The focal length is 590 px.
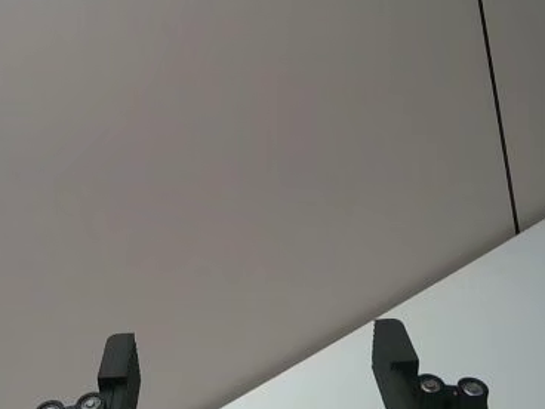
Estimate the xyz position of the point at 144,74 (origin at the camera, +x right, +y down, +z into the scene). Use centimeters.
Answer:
(-8.6, -8.7, 37.9)

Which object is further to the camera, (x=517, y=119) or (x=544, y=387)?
(x=517, y=119)

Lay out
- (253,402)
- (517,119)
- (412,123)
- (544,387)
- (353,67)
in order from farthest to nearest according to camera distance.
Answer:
(517,119) > (412,123) > (353,67) > (253,402) > (544,387)

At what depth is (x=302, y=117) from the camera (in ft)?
1.481

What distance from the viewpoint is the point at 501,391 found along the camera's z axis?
0.366 metres

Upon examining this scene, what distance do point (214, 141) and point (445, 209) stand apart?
249mm

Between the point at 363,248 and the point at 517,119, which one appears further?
the point at 517,119

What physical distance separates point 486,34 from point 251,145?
25.8cm

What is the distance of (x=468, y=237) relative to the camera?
1.905 feet

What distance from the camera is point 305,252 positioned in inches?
19.02

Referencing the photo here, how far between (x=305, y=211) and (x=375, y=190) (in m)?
0.071

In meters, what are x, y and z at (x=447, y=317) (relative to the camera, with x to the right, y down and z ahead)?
(0.122, 0.079, 0.428)

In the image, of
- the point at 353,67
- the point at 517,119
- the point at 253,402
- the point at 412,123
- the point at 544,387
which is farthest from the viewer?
the point at 517,119

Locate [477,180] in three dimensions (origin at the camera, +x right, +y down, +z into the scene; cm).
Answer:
(19.3, -2.4, 57.0)

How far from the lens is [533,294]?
432mm

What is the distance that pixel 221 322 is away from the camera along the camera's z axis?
1.496ft

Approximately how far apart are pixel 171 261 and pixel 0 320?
0.120 m

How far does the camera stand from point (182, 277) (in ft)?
1.409

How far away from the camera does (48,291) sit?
380 millimetres

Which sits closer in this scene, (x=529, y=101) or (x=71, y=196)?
(x=71, y=196)

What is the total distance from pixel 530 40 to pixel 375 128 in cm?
20.0

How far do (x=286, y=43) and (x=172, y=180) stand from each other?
13.2cm

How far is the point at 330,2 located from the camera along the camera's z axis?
0.442 m
